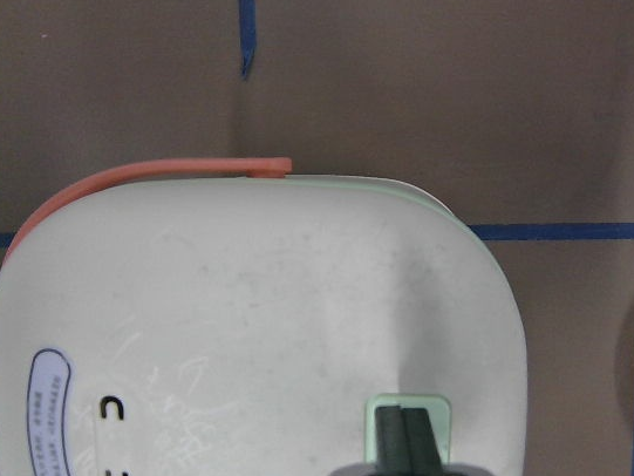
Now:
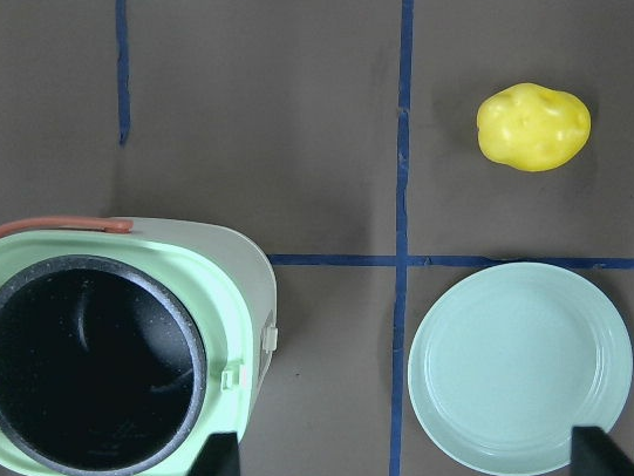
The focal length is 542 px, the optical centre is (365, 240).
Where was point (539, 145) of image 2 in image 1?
out of view
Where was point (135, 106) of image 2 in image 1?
[262, 16]
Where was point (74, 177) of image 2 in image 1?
[180, 125]
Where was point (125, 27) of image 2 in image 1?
out of view
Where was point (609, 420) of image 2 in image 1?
out of view
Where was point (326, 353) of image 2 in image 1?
[537, 368]
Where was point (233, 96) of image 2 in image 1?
out of view
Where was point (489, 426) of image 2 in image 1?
out of view
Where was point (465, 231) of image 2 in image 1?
out of view
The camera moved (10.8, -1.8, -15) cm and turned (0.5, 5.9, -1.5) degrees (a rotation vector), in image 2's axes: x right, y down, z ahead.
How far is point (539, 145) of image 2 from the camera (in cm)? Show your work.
Same point in image 1: out of view, so can't triangulate
Estimated depth: about 43.2 cm
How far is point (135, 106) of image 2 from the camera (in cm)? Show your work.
Same point in image 1: (262, 16)
Lens distortion: small
Corrected for the turn = (262, 16) rotated by (-0.5, -5.9, 1.5) degrees = (209, 13)
Shift in y = 13 - 106 = -93 px
Pixels from centre = 13 - 240 = -227 px
Depth = (focal length * move down - pixels from centre * move ahead) / shift = (542 * (-1.8) - (-227) * (-15)) / (-93) = (-975.6 - 3405) / (-93) = -4380.6 / (-93) = 47.1 cm
